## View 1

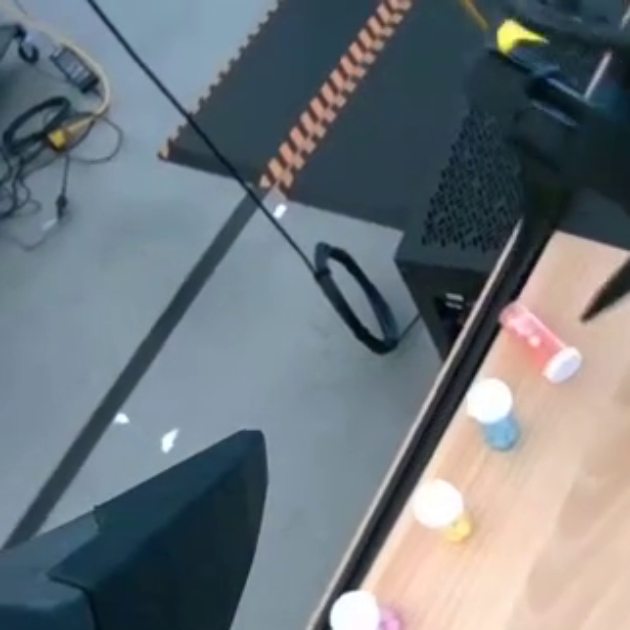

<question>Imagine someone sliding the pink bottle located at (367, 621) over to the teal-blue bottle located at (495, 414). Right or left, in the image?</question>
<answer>right</answer>
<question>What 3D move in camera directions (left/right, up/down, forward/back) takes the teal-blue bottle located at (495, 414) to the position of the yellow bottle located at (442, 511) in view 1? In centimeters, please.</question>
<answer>3.3 centimeters left, 5.4 centimeters down and 1.9 centimeters back</answer>
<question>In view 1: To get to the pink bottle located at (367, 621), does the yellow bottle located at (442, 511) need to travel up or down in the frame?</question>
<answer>down</answer>
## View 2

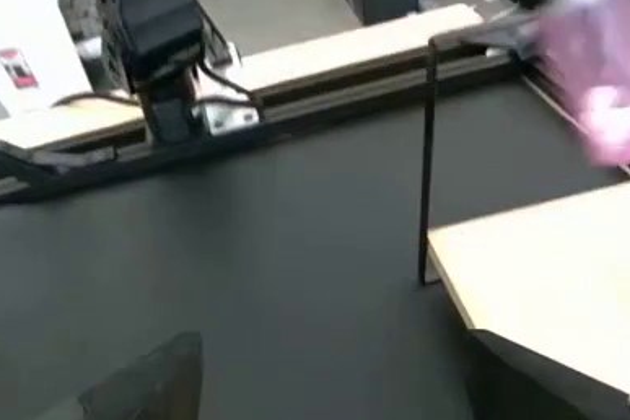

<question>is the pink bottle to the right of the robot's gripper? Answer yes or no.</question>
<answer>yes</answer>
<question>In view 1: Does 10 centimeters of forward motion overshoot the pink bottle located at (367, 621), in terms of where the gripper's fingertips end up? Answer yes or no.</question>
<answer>no</answer>
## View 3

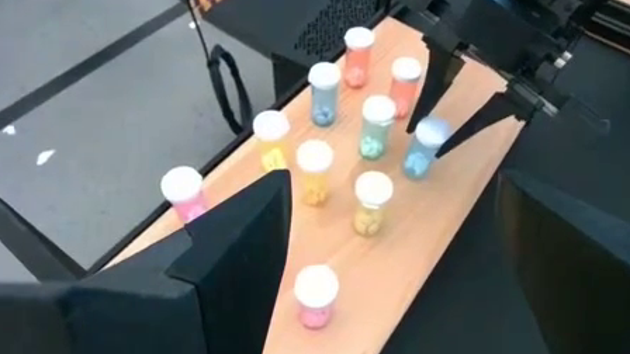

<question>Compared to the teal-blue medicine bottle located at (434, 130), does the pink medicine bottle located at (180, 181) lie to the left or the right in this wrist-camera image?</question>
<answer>left</answer>
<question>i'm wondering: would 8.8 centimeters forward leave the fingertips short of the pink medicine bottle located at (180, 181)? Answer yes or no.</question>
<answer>yes</answer>
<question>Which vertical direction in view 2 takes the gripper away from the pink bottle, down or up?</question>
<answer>down</answer>
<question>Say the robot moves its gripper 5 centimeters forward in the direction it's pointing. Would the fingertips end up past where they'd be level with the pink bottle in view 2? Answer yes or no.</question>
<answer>no</answer>
